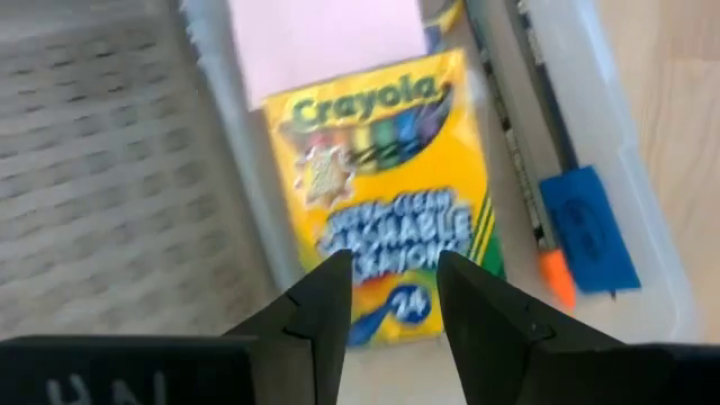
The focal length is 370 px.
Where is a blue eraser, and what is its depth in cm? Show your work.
Location: (586, 228)
Endpoints: (565, 174), (612, 294)
Size in pixels = sqrt((612 - 565)^2 + (294 - 174)^2) = 129 px
Real size: about 5.2 cm
Depth = focal length * real size / size in pixels = 370 * 5.2 / 129 = 14.9 cm
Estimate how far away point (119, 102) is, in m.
0.179
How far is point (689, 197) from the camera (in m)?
0.148
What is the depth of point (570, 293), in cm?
15.2
